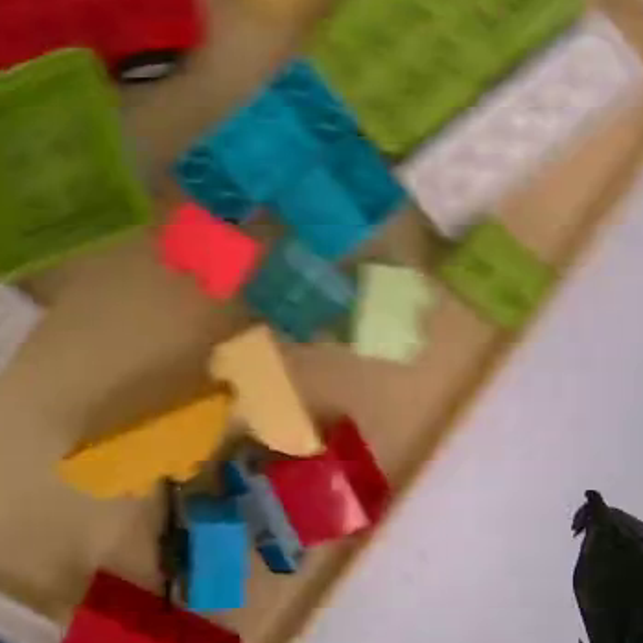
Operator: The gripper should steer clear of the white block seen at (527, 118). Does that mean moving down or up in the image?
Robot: Down
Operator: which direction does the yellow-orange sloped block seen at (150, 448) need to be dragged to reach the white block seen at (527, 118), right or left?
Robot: Right
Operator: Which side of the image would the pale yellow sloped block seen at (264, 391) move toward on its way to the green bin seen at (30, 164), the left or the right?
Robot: Left
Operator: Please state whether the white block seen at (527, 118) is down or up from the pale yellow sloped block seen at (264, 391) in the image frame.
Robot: Up
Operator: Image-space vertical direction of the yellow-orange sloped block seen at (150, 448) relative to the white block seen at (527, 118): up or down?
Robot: Down
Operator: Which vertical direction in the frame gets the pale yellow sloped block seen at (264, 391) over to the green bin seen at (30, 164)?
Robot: Up
